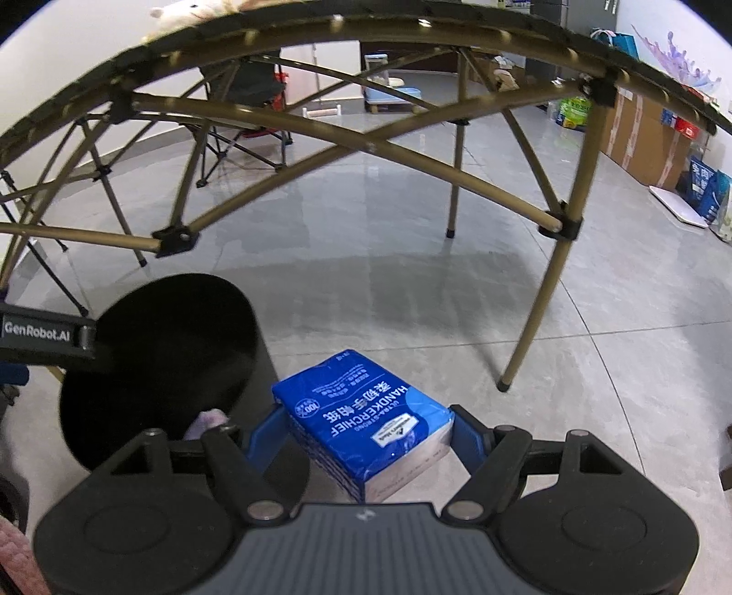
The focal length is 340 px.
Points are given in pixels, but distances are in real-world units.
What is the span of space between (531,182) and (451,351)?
33.30 inches

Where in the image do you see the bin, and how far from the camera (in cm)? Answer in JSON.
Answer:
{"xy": [151, 361], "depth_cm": 35.1}

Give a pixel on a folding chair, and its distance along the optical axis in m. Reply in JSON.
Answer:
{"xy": [255, 85], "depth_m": 1.042}

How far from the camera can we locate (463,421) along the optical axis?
119mm

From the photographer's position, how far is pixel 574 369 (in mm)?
544

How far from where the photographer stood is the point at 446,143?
4.133 feet

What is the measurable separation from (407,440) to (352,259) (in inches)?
26.07

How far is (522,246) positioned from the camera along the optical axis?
0.777 meters

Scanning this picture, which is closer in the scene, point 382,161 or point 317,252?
point 317,252

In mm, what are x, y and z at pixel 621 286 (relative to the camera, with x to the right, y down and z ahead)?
(648, -113, 686)

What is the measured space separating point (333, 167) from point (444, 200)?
43.0 centimetres

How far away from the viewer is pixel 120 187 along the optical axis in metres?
1.235

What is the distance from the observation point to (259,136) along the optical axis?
4.583ft

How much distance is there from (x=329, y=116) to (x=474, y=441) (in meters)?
1.891

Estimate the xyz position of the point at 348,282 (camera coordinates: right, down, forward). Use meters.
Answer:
(-0.040, -0.101, 0.696)

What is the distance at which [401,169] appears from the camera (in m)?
1.061

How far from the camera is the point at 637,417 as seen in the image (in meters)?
0.466

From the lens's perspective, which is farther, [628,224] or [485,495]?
[628,224]

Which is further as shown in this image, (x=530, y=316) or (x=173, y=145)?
(x=173, y=145)
